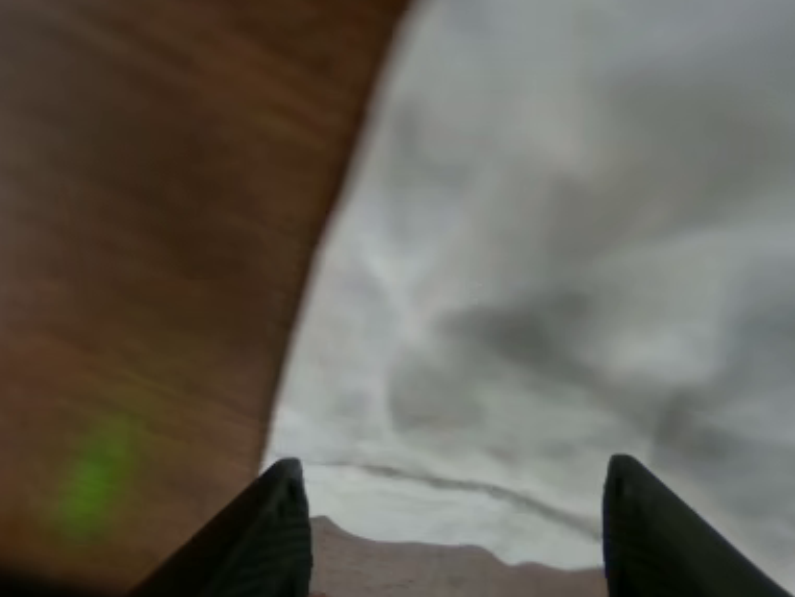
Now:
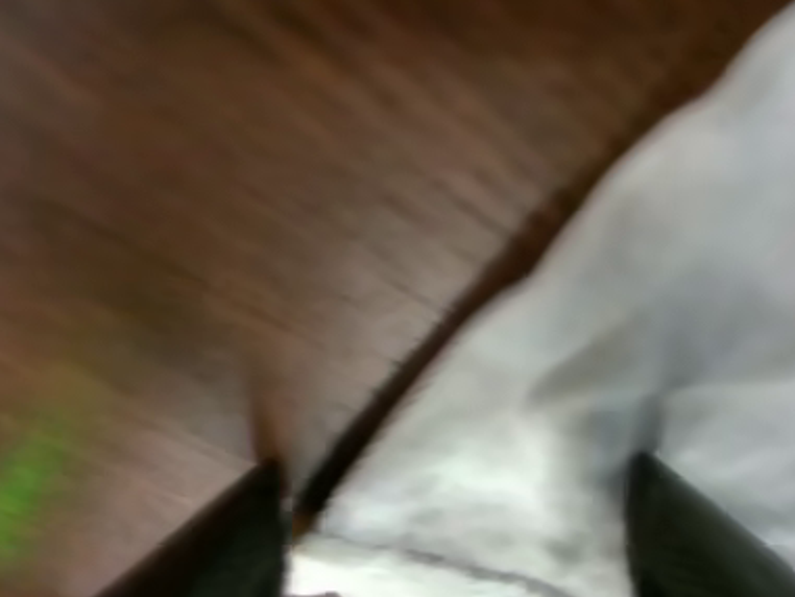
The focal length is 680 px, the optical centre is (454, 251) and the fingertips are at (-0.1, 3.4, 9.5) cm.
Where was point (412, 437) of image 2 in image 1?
[315, 354]
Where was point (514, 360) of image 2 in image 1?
[376, 270]
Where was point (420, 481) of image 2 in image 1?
[349, 399]
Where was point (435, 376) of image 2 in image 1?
[311, 295]
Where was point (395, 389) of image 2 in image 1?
[287, 312]
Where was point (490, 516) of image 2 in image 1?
[425, 426]
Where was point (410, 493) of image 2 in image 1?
[344, 412]
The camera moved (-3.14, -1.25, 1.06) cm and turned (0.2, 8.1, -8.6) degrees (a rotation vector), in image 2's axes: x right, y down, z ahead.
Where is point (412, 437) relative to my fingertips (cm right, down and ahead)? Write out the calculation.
In image 1: (315, 354)
Lens distortion: small
Without the rotation = (315, 354) rotated by (-0.2, -8.1, 8.6) degrees = (197, 330)
Parallax in x = 197 − 412 = -215 px
Pixels from centre = 197 − 454 = -257 px
Depth = (focal length × move right − pixels from centre × move ahead) ÷ parallax = (680 × (-3.14) − (-257) × 1.06) ÷ (-215) = (-2135.2 − (-272.42)) ÷ (-215) = -1862.78 ÷ (-215) = 8.7 cm
Right of the camera = (x − centre x) × depth ÷ focal length = (412 − 454) × 8.7 ÷ 680 = -0.5 cm
Down from the camera = (y − centre y) × depth ÷ focal length = (437 − 251) × 8.7 ÷ 680 = 2.4 cm
From the fingertips = (right, down, depth) − fingertips = (-0.5, 2.4, 8.7) − (-0.1, 3.4, 9.5) = (-0.4, -1.0, -0.8) cm
Between the fingers? maybe
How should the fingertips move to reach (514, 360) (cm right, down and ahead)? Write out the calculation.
In image 1: (376, 270)
Lens distortion: small
Without the rotation = (376, 270) rotated by (-0.2, -8.1, 8.6) degrees = (274, 253)
Parallax in x = 274 − 514 = -240 px
Pixels from centre = 274 − 454 = -180 px
Depth = (focal length × move right − pixels from centre × move ahead) ÷ parallax = (680 × (-3.14) − (-180) × 1.06) ÷ (-240) = (-2135.2 − (-190.8)) ÷ (-240) = -1944.4 ÷ (-240) = 8.1 cm
Right of the camera = (x − centre x) × depth ÷ focal length = (514 − 454) × 8.1 ÷ 680 = 0.7 cm
Down from the camera = (y − centre y) × depth ÷ focal length = (360 − 251) × 8.1 ÷ 680 = 1.3 cm
From the fingertips = (right, down, depth) − fingertips = (0.7, 1.3, 8.1) − (-0.1, 3.4, 9.5) = (0.8, -2.1, -1.4) cm
Between the fingers? no
